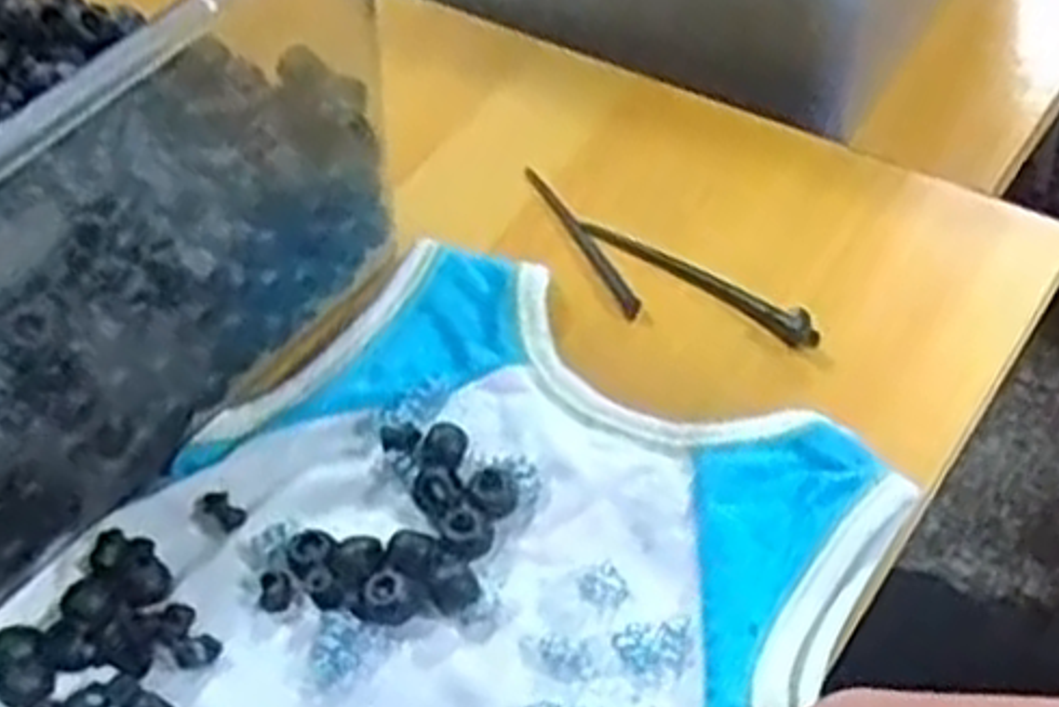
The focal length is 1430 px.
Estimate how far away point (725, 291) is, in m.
0.49
